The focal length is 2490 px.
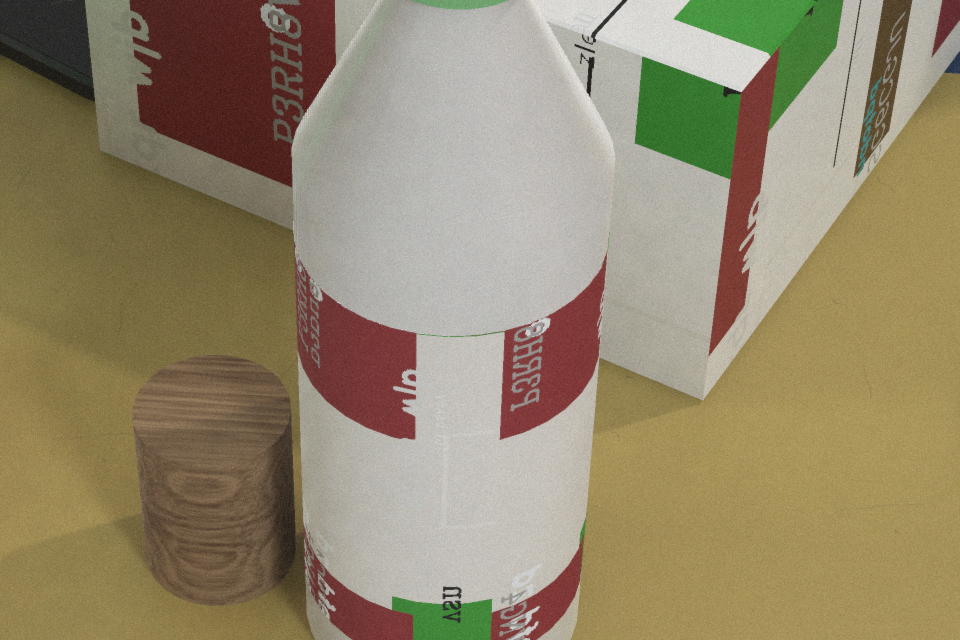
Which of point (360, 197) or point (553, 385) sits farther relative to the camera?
point (553, 385)

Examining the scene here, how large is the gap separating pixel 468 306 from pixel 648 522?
14.3 cm

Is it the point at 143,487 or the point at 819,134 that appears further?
the point at 819,134

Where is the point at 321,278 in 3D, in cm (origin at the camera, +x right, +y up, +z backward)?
(-3.1, 0.8, -48.3)

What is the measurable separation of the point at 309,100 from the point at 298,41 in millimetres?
18

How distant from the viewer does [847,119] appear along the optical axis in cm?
65.1

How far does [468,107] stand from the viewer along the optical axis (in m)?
0.455

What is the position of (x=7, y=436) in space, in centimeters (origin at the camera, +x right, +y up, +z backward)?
(-11.6, -2.9, -61.3)

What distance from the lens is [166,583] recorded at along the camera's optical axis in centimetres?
57.6

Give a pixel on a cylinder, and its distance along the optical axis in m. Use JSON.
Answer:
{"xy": [216, 478], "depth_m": 0.546}

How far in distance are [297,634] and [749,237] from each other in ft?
0.484

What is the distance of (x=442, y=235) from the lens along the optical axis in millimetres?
462

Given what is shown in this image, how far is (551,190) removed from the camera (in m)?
0.466

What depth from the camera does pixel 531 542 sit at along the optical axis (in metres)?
0.526

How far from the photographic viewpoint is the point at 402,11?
45.3 centimetres

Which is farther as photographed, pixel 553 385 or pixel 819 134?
pixel 819 134

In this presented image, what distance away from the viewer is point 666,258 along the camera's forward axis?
60.4 cm

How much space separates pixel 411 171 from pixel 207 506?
0.410 feet
